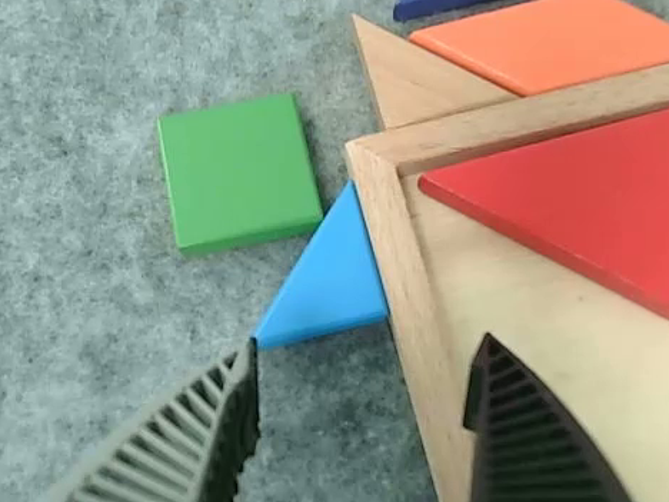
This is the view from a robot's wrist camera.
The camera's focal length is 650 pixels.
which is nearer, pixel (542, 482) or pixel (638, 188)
Pixel (542, 482).
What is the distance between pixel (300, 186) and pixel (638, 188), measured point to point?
7.1 cm.
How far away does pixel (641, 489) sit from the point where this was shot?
13.2 cm.
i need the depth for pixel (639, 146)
14.4 cm.
